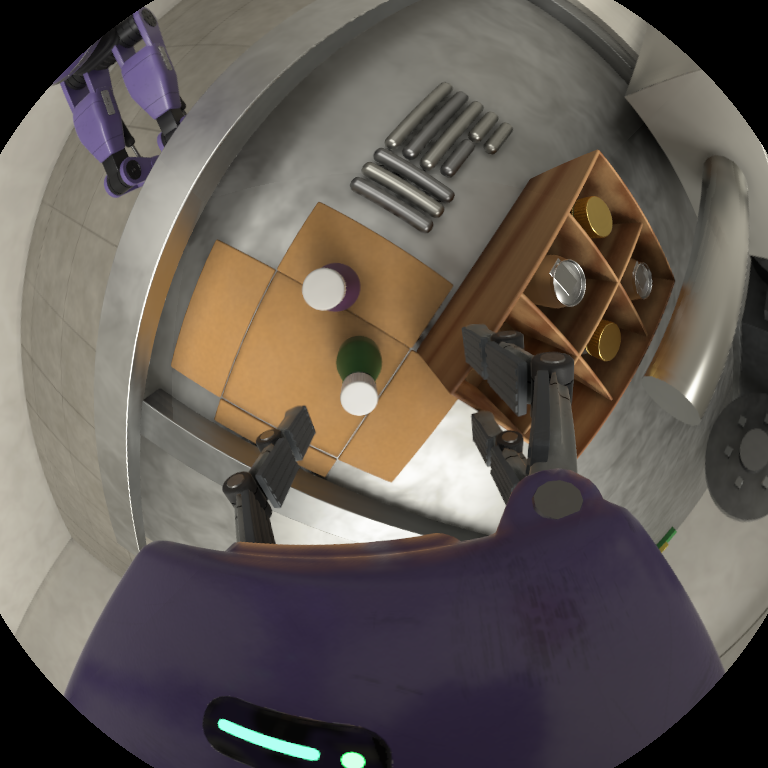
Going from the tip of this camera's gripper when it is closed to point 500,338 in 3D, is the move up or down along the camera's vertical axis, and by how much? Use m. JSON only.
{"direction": "up", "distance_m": 0.036}

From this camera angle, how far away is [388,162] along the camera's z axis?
0.560ft

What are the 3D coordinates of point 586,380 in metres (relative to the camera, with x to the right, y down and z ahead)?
(0.180, -0.003, 0.193)

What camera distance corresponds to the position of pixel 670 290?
5.46 inches

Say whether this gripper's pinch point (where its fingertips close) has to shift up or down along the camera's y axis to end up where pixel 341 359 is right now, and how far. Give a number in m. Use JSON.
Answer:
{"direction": "up", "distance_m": 0.035}

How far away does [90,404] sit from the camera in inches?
38.27

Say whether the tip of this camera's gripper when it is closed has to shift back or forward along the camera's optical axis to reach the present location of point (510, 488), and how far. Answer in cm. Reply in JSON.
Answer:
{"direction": "back", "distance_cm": 4.5}

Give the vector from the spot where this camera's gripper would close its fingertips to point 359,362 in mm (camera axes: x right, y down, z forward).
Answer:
(-19, -32, 36)

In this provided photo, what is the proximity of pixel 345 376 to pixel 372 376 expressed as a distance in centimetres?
2.0

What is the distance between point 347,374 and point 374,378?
0.063 feet

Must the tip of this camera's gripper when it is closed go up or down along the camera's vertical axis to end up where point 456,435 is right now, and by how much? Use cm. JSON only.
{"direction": "down", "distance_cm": 3.9}

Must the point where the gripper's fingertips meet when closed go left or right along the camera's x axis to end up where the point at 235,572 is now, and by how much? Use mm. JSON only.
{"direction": "left", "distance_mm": 23}

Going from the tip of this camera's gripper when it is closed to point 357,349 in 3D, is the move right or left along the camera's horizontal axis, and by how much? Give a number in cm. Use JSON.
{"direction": "left", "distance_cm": 2.2}

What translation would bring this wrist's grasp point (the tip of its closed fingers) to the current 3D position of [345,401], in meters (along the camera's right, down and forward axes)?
(-0.024, -0.007, 0.007)

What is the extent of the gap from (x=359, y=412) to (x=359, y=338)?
8.4 cm

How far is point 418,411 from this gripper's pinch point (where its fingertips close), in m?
0.12

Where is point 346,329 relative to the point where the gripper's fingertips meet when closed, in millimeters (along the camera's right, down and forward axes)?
(-35, -65, 86)

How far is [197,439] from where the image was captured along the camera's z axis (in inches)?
8.70

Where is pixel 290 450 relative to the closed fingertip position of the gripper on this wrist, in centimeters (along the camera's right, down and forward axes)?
(-4.9, 1.6, -1.9)

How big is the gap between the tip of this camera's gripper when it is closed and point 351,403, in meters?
0.02
